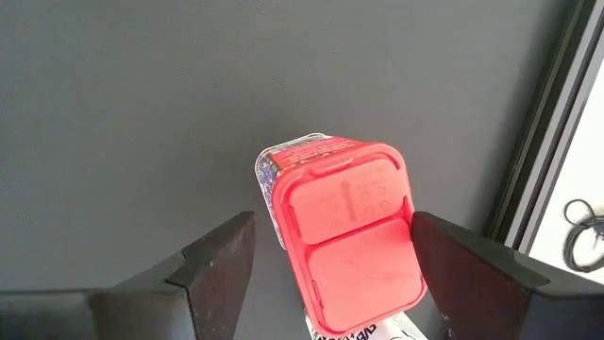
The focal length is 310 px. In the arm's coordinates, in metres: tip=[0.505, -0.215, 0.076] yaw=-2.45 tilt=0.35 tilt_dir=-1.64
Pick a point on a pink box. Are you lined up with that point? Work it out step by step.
Pink box: at (344, 231)
Spot straight below the gripper: (333, 223)
Gap right in the picture ≈ 0.002 m
Gap up in the picture ≈ -0.001 m
Picture right, in the arm's axes = (cos(yaw), sin(yaw)) = (cos(-2.45), sin(-2.45)) = (-0.770, -0.638)
Picture up, in the arm's axes = (-sin(yaw), cos(yaw)) = (0.638, -0.770)
Move = gap right × picture right + gap up × picture up = 0.002 × (-0.770, -0.638) + (-0.001) × (0.638, -0.770) = (-0.002, -0.001) m
Goal = tip + move = (0.505, -0.215) + (-0.002, -0.001) = (0.503, -0.216) m
Length of the move = √((-0.002)² + (-0.001)²) = 0.002 m
Lined up (within 0.02 m)? 0.002 < 0.02, so yes
